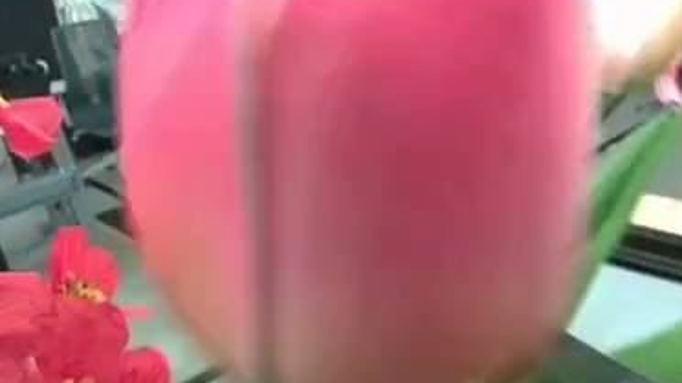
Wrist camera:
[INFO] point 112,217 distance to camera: 148 inches
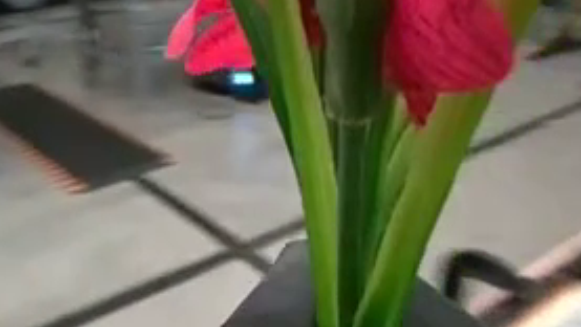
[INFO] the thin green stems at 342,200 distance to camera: 3 inches
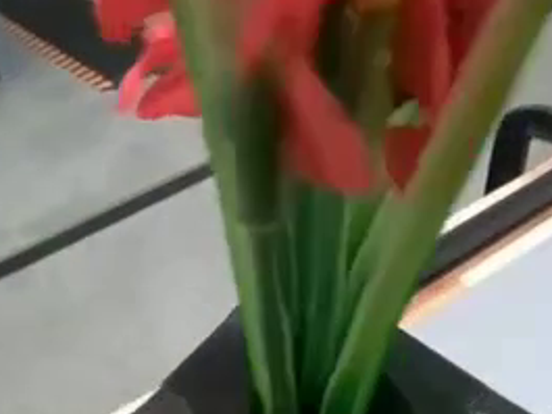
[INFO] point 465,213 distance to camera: 22 inches
